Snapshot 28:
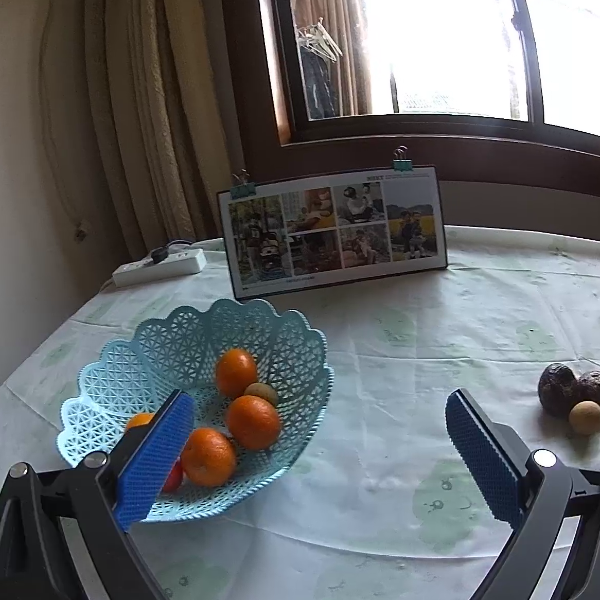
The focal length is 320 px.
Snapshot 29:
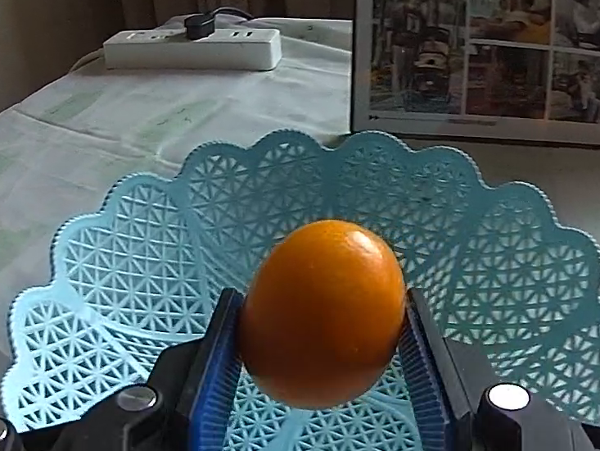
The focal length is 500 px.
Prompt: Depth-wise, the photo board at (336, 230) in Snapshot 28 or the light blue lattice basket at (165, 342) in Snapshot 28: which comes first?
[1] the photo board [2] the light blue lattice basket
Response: 2

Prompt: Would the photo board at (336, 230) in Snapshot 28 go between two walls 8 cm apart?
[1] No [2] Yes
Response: 1

